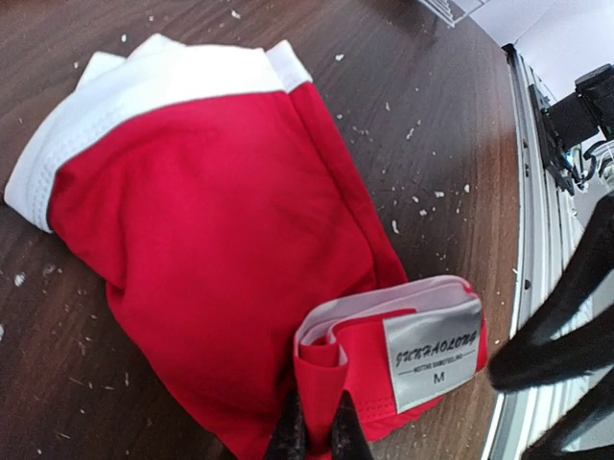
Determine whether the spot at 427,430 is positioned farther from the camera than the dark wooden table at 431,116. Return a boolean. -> false
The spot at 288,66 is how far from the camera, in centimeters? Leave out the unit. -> 11.9
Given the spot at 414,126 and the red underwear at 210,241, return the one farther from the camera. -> spot at 414,126
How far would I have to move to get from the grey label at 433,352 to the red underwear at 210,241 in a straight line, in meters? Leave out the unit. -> 0.075
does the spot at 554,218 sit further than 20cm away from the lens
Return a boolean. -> true
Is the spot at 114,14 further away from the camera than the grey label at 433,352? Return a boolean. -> true
